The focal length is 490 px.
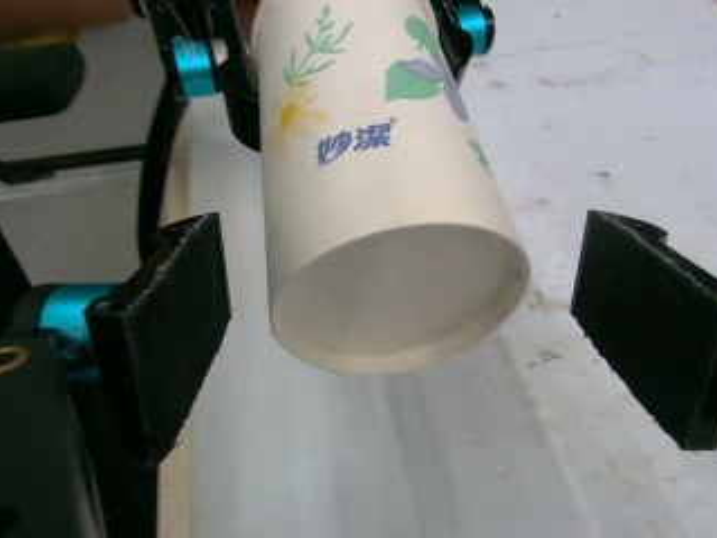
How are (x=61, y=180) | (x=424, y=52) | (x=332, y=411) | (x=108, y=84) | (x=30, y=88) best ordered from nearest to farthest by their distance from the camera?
1. (x=424, y=52)
2. (x=332, y=411)
3. (x=30, y=88)
4. (x=61, y=180)
5. (x=108, y=84)

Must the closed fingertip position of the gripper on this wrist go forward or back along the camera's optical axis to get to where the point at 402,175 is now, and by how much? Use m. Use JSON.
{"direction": "back", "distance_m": 0.028}

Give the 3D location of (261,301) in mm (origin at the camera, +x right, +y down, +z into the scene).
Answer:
(-50, 17, 252)

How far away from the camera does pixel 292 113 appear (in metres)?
0.102

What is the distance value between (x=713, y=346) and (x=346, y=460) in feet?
0.510

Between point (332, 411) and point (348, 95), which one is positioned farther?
point (332, 411)

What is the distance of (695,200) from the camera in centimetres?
28.6

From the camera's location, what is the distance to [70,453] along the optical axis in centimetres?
5.1

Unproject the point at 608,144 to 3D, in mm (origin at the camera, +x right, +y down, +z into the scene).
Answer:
(170, -84, 327)

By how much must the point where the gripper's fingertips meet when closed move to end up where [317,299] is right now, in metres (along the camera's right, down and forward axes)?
(-0.017, -0.001, -0.024)

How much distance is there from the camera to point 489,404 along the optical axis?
20.8cm

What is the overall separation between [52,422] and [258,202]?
10.22 inches

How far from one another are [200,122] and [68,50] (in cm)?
10.3

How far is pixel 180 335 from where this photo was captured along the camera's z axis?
84mm

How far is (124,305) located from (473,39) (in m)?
0.129

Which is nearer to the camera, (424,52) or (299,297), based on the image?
(299,297)

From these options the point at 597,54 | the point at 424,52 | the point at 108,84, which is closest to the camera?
the point at 424,52

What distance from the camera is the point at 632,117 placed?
1.136 feet

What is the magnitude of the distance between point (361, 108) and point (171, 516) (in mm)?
170

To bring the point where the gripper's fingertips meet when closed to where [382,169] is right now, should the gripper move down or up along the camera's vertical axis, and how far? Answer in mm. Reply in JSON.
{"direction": "up", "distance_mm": 24}

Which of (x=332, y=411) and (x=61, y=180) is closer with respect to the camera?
(x=332, y=411)

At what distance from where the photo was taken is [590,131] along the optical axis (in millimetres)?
338

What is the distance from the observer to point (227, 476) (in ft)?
0.635

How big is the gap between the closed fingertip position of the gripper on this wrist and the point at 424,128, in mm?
39

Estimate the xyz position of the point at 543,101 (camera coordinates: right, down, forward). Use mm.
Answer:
(140, -126, 366)

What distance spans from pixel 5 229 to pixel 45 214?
0.095 m

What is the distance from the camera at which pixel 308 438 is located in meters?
0.202
